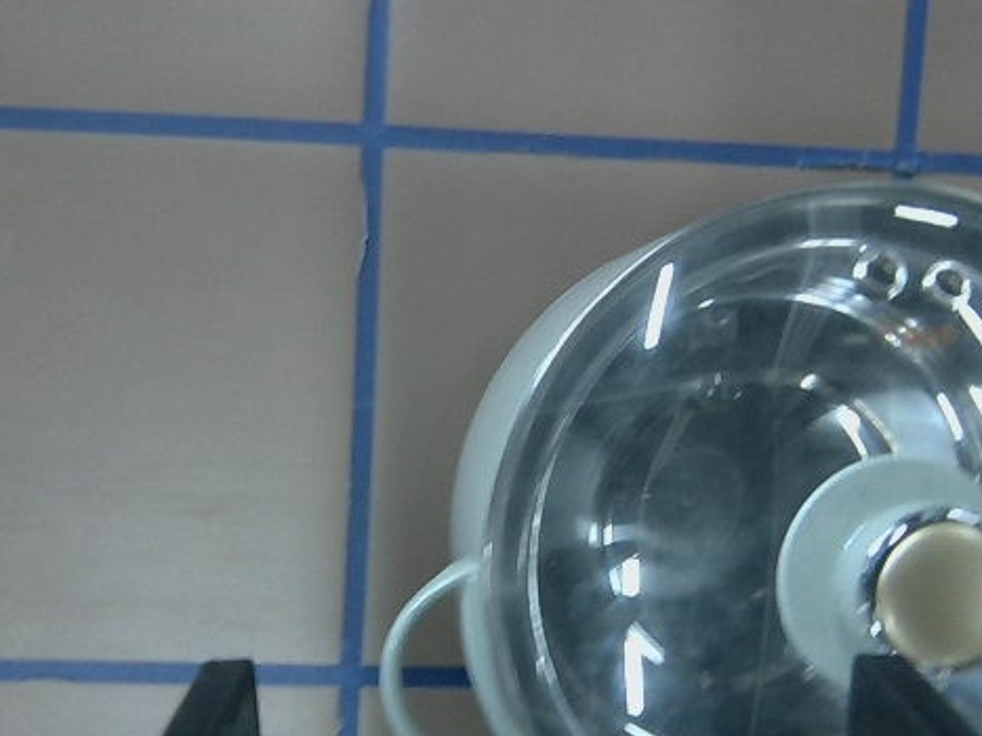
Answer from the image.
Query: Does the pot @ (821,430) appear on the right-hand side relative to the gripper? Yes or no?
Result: Yes.
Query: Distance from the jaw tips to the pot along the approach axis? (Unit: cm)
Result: Around 25 centimeters forward.
